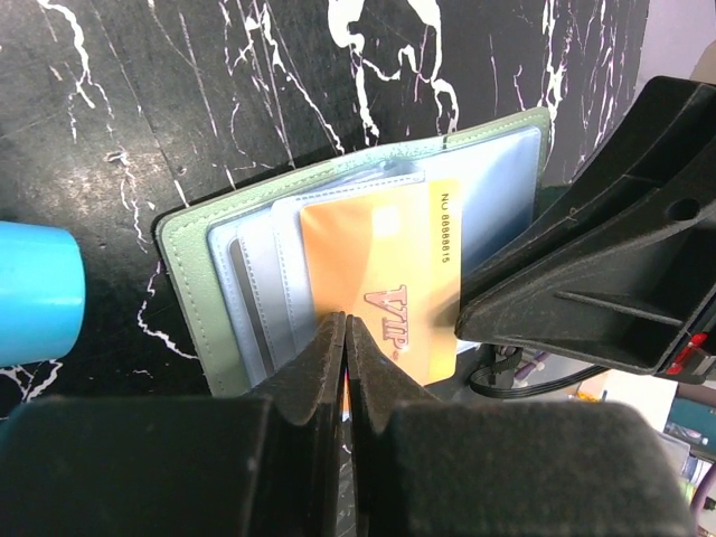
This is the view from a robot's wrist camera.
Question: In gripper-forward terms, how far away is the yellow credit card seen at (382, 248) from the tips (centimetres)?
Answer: roughly 1.4 cm

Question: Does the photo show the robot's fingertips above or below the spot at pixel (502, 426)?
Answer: above

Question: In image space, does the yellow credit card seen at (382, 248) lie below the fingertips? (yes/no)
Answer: no

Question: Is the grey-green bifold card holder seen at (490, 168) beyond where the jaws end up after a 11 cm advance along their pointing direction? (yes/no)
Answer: no

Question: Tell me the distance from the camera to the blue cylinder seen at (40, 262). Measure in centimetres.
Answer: roughly 7.2 cm

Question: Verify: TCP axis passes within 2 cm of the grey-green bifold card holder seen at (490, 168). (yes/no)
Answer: no

